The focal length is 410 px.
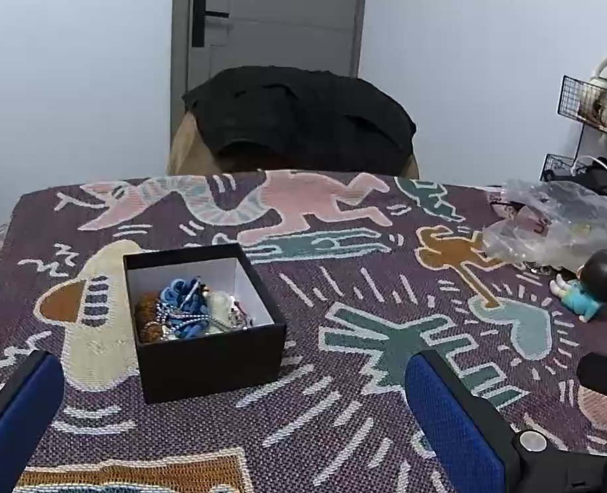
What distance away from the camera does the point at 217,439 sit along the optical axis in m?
0.249

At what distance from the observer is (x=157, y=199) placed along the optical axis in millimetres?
529

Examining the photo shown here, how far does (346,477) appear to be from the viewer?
0.775 ft

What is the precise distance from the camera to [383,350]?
0.351 m

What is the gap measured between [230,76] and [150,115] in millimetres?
982

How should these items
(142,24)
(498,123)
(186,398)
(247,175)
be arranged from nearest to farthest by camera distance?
(186,398) → (247,175) → (498,123) → (142,24)

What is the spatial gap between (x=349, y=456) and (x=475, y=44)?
4.337 ft

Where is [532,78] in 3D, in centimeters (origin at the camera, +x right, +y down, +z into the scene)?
(68.1, -46.2, 97.7)

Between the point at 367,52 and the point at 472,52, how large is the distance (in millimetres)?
693

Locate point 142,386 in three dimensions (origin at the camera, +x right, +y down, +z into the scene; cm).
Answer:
(-10.6, 9.6, 25.1)

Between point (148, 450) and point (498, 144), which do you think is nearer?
point (148, 450)

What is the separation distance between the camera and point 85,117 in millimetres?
1491

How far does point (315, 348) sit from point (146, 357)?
150 millimetres

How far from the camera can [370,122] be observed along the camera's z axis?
801 mm

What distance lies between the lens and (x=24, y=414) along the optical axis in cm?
7.4

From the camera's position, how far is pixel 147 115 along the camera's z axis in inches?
63.10

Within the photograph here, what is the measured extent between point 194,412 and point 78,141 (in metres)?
1.641

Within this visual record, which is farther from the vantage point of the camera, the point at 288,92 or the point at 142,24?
the point at 142,24

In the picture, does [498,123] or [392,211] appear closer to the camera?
[392,211]

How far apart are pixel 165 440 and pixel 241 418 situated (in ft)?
0.184

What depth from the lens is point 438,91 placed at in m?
1.372

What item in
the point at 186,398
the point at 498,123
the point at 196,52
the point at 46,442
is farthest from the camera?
the point at 196,52

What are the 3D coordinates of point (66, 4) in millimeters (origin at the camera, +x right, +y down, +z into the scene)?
(-903, -979, 1222)
